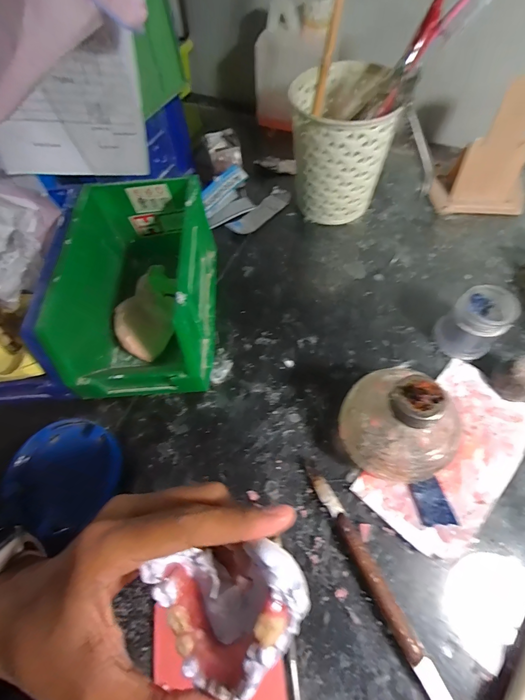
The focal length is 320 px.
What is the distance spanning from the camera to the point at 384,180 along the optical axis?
38.7 centimetres

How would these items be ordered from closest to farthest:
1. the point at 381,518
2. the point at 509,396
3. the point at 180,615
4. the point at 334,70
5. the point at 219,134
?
the point at 180,615, the point at 381,518, the point at 509,396, the point at 334,70, the point at 219,134

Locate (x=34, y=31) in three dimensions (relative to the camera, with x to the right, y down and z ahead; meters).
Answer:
(-0.117, -0.163, 0.165)

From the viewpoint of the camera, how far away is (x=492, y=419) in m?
0.251

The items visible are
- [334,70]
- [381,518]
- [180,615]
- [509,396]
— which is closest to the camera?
[180,615]

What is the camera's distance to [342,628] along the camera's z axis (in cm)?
20.1

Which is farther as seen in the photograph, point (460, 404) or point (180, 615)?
point (460, 404)

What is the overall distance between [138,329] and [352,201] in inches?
9.85

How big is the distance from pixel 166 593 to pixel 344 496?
0.140 meters

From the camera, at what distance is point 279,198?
1.254 ft

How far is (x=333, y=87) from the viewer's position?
314mm

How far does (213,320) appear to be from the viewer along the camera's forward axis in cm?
30.4

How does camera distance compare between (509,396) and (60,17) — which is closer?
(60,17)

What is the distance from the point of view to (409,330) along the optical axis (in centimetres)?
29.4

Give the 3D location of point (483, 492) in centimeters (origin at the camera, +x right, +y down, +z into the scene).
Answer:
(15.4, 9.9, 22.5)

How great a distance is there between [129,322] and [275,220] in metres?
0.204

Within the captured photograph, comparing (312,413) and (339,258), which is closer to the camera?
(312,413)

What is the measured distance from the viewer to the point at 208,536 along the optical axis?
0.422ft

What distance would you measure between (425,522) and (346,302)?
19.1cm

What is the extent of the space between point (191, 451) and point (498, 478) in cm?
22.6

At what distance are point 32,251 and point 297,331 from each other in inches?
9.20

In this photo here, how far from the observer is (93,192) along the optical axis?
27.1cm

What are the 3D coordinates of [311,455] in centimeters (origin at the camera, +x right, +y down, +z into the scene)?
(3.7, 8.1, 24.7)
